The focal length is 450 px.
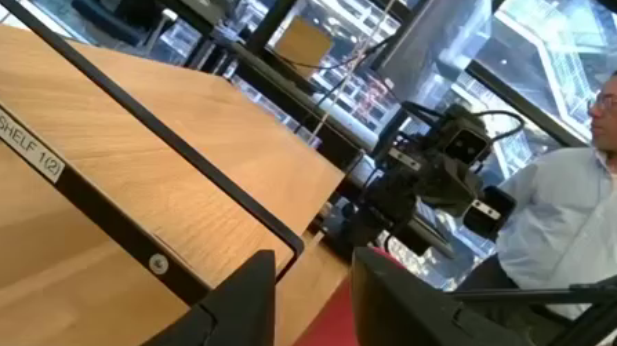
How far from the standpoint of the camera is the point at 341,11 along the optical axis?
2.519 metres

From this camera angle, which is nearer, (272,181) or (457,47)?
(272,181)

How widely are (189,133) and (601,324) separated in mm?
671

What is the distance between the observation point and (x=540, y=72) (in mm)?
2659

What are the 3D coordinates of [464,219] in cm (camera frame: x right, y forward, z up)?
(21.1, 63.1, -6.5)

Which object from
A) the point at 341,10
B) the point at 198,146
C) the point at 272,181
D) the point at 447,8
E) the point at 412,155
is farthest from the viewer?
the point at 341,10

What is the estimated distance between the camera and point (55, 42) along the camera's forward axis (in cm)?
16.0

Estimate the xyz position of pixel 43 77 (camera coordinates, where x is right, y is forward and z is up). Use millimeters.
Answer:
(-124, 199, 45)

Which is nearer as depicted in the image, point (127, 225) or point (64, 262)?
point (127, 225)

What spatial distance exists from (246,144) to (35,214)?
186 millimetres

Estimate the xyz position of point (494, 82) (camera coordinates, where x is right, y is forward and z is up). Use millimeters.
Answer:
(1065, 2697, 523)

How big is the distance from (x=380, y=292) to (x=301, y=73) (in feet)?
3.588

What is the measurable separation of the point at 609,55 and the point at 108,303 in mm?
2958

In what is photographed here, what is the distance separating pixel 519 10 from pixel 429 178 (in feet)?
7.881

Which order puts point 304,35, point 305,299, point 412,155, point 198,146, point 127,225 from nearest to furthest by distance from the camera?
point 127,225 → point 198,146 → point 305,299 → point 412,155 → point 304,35

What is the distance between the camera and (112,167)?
17.7 centimetres

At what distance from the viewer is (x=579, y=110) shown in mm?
2679

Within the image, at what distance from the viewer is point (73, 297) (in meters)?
0.304

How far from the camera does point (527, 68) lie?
8.746ft

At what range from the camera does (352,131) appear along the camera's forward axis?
44.45 inches

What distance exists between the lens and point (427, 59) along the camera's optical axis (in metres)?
1.095

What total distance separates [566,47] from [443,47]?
1.872m

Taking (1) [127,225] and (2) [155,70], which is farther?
(2) [155,70]
